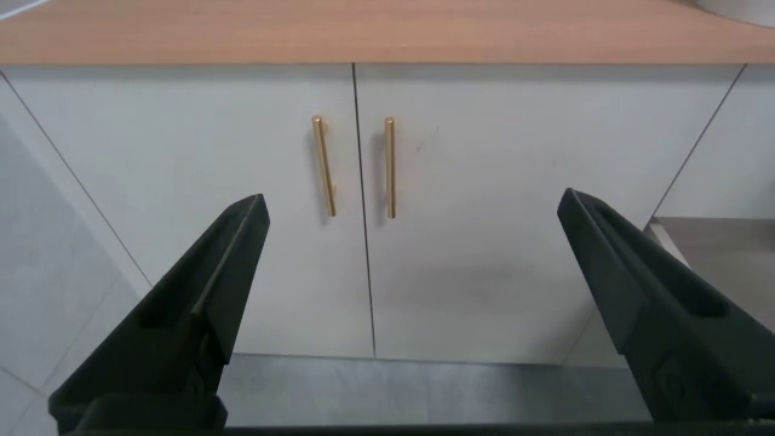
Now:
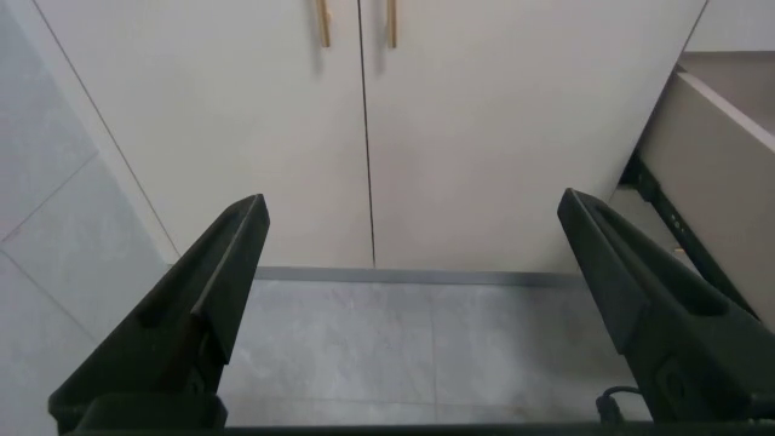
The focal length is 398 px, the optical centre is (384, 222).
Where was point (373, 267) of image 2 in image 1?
[373, 356]
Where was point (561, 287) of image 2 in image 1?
[548, 365]
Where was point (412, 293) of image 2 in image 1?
[410, 371]
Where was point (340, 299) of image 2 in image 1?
[344, 377]
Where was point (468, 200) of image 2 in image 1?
[460, 315]
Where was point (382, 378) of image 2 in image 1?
out of view
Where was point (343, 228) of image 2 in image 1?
[346, 332]
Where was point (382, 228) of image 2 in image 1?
[382, 332]
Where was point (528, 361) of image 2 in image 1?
out of view
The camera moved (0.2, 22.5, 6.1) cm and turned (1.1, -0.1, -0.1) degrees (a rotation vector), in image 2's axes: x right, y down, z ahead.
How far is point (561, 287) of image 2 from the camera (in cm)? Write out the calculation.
Same point in image 1: (548, 365)
Lens distortion: small
With the camera's turn undone = (548, 365) rotated by (-1.1, 0.1, 0.1) degrees = (550, 374)
Shift in y = 374 - 287 = 87 px
Pixels from centre = 374 - 222 = 152 px
Depth = (focal length * move down - pixels from centre * move ahead) / shift = (398 * 22.5 - 152 * 6.1) / 87 = (8955 - 927.2) / 87 = 8027.8 / 87 = 92.3 cm
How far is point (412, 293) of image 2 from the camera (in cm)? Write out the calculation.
Same point in image 1: (410, 371)
Lens distortion: small
With the camera's turn undone = (410, 371) rotated by (-1.1, 0.1, 0.1) degrees = (411, 380)
Shift in y = 380 - 293 = 87 px
Pixels from centre = 380 - 222 = 158 px
Depth = (focal length * move down - pixels from centre * move ahead) / shift = (398 * 22.5 - 158 * 6.1) / 87 = (8955 - 963.8) / 87 = 7991.2 / 87 = 91.9 cm
